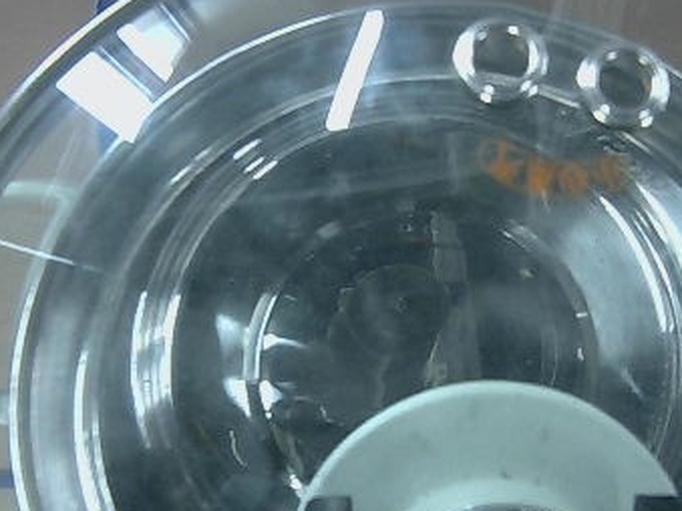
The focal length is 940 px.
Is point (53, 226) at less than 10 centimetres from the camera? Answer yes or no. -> no
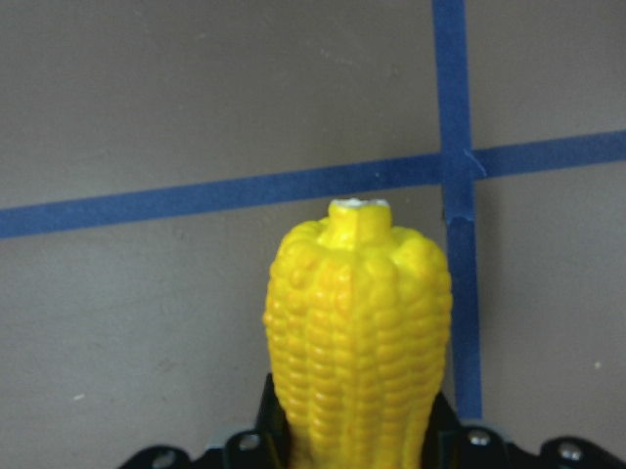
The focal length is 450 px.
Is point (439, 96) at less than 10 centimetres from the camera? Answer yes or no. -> no
